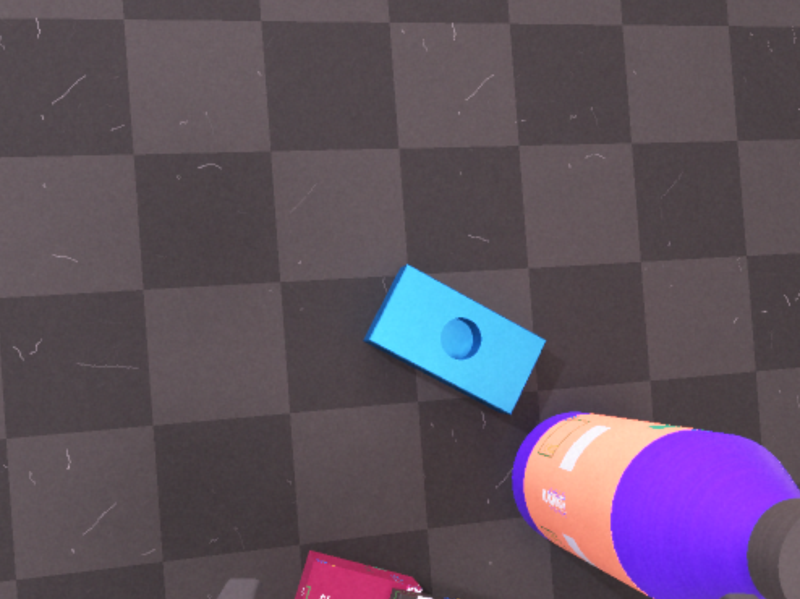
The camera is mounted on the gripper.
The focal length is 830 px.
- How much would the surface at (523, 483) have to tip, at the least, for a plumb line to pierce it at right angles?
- 90 deg
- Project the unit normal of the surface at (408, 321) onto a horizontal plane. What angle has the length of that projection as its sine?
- 0 deg
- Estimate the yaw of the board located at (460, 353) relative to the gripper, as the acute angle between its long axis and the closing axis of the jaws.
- 25 deg
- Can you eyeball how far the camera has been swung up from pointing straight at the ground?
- 12 deg
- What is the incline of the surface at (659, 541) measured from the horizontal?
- 63 deg
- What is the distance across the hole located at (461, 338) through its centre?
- 2 cm
